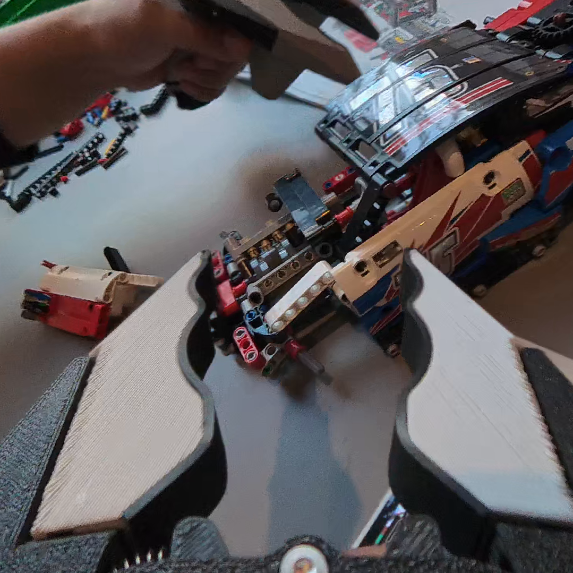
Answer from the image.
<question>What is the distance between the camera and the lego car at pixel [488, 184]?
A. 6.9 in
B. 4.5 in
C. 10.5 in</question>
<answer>A</answer>
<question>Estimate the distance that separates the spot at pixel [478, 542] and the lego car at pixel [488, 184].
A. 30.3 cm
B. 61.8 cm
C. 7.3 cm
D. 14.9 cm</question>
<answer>D</answer>
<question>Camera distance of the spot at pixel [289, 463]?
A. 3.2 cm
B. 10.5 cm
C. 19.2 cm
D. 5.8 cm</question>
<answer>C</answer>
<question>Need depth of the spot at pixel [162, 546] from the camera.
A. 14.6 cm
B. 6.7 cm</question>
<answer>B</answer>
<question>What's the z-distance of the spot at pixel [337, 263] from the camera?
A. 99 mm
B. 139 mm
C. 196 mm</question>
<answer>C</answer>
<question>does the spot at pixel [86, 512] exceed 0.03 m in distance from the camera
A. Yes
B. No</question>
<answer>A</answer>
